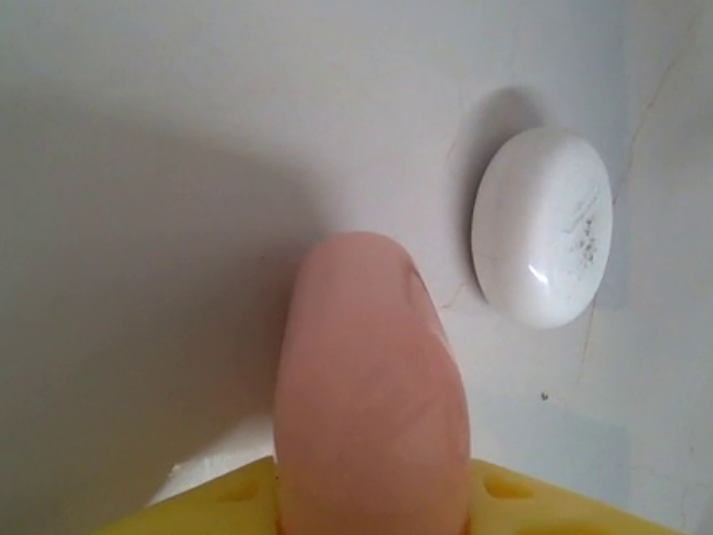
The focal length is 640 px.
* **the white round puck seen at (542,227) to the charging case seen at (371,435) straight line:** 9.2cm
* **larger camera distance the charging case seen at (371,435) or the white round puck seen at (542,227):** the white round puck
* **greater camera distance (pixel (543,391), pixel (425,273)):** pixel (543,391)
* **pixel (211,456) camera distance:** 10.3cm
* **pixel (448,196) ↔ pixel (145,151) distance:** 7.4cm
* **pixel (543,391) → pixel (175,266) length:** 13.4cm
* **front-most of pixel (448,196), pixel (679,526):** pixel (448,196)
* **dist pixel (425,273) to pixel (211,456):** 6.1cm
